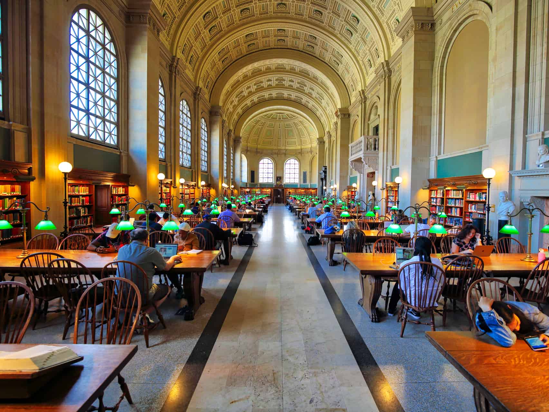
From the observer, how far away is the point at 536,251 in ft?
22.1

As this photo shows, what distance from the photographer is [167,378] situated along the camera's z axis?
2.80 m

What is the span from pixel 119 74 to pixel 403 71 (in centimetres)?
1139

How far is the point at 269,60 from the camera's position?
24273 mm

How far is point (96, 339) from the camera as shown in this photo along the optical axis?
3.34 metres

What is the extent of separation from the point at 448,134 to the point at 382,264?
8.76 metres

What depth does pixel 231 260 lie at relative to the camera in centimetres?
772

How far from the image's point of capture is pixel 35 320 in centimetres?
390

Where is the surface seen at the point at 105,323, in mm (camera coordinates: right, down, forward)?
(-1944, 1343, 3474)

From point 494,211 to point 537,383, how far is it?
754 centimetres

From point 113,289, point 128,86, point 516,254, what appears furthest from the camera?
point 128,86

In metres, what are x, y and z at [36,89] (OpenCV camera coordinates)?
(-5.49, -2.68, 7.03)

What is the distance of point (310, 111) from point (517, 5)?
28.3 m

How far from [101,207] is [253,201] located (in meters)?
14.1

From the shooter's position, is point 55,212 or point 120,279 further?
point 55,212

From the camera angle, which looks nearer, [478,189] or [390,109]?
[478,189]

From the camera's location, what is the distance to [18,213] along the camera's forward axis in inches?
273

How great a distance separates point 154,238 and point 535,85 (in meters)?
9.25

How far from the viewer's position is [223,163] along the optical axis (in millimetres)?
27265

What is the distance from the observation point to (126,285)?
3.45 metres

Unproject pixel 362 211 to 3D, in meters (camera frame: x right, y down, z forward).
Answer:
(5.32, 0.32, 17.67)

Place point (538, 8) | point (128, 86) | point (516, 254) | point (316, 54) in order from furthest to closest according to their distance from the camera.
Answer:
point (316, 54), point (128, 86), point (538, 8), point (516, 254)

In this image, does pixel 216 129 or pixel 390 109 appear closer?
pixel 390 109
